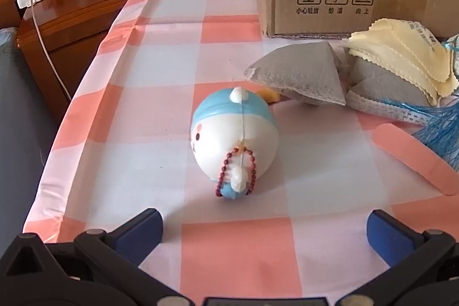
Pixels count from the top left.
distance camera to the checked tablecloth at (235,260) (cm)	14
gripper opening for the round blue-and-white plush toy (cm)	4
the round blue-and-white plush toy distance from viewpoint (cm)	14
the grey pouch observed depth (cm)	18
